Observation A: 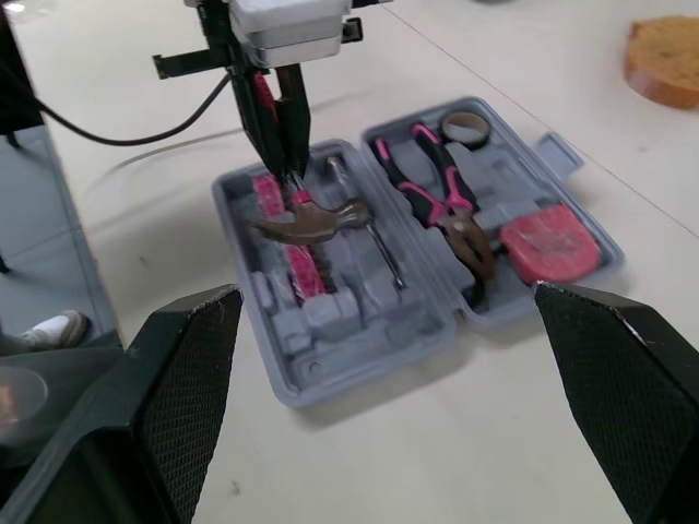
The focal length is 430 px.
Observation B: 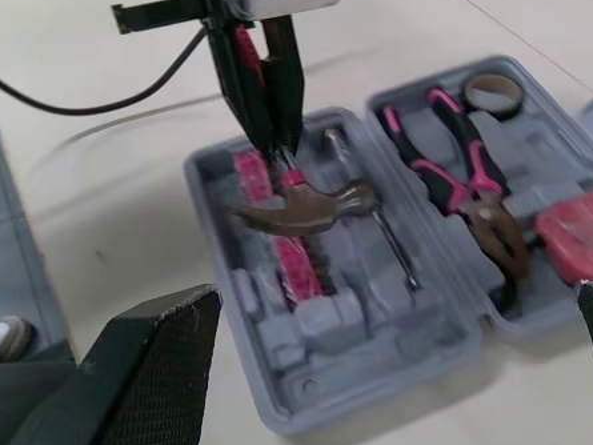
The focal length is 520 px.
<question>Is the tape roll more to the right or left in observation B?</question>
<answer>right</answer>
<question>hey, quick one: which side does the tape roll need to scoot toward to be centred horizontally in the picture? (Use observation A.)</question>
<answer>left</answer>
